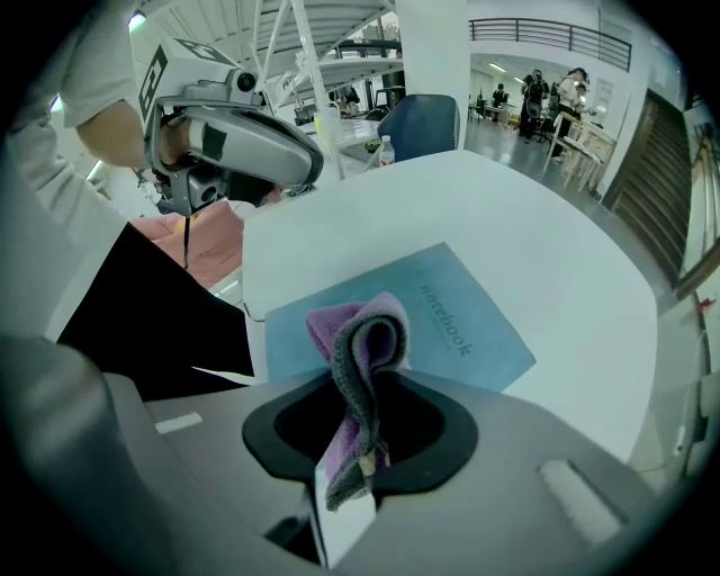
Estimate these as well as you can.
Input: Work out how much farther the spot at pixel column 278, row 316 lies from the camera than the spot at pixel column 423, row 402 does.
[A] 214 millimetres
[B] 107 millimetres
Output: [B] 107 millimetres
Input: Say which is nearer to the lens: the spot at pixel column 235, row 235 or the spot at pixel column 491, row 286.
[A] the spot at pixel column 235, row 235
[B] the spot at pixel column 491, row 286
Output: [B] the spot at pixel column 491, row 286
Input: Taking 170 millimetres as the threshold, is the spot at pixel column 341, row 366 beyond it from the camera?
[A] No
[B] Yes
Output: [A] No
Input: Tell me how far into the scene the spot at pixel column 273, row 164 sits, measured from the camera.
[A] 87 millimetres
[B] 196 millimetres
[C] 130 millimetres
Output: [A] 87 millimetres
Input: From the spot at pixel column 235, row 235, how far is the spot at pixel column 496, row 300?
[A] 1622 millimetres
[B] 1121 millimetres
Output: [B] 1121 millimetres
